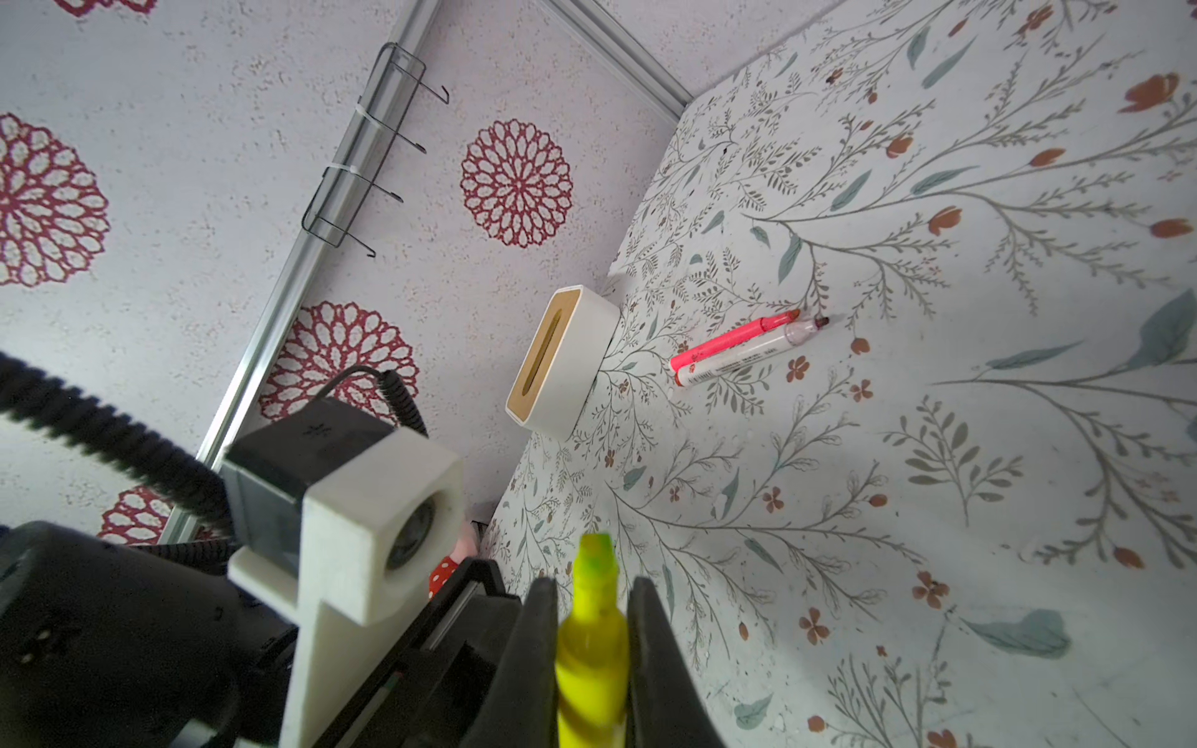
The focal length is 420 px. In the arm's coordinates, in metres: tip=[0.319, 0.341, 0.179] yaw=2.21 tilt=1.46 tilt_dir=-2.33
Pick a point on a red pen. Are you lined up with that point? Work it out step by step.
Red pen: pixel (767, 323)
Where the gripper would land if it went straight down: (952, 718)
Offset right in the image: about 0.017 m (measured parallel to the ground, though from here the point appears left of the landing spot)
Offset up in the image: about 0.203 m
Image right, in the arm's axes = (cos(yaw), sin(yaw)) = (cos(2.21), sin(2.21)) = (-0.597, 0.803)
Image up, in the arm's axes = (-sin(yaw), cos(yaw)) = (-0.803, -0.597)
Move = offset right * image right + offset up * image up = 0.017 * (-0.597, 0.803) + 0.203 * (-0.803, -0.597) = (-0.173, -0.108) m
Goal = tip + move = (0.319, 0.341) + (-0.173, -0.108) = (0.146, 0.233) m
Distance to move = sqrt((-0.173)^2 + (-0.108)^2) = 0.204 m
Lined up (within 0.02 m)? 0.204 >= 0.02, so no
